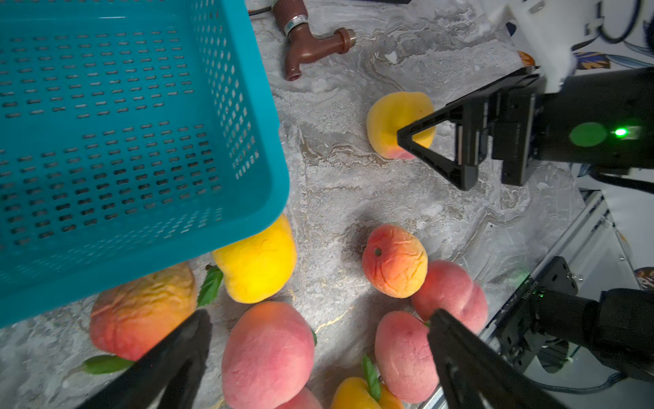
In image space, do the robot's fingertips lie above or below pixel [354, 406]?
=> above
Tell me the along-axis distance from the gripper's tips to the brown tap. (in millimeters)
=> 249 mm
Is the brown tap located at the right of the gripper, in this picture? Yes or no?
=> no
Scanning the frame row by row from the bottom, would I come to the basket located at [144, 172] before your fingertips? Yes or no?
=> no
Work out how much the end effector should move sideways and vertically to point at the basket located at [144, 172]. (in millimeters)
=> left 169 mm / up 6 mm
